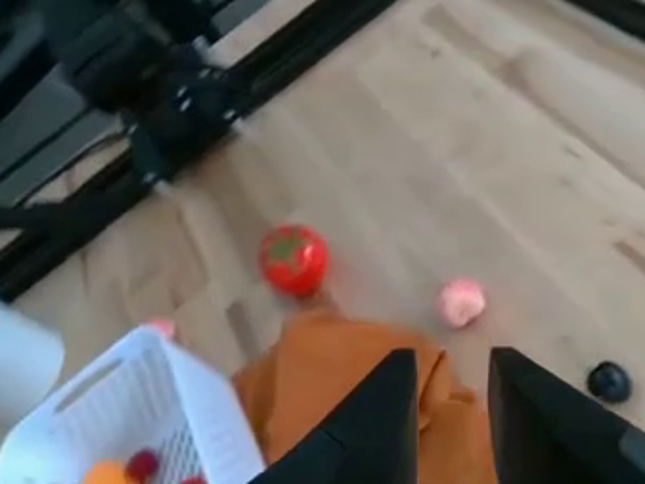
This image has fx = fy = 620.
gripper centering move for the red cherry located at <144, 463> (centimeters): 20.0 to the left / 24.0 down
tool-frame planar end effector move to the white perforated plastic container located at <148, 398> (centimeters): 19.7 to the left / 19.6 down
required lateral move for the red tomato located at <293, 257>: left
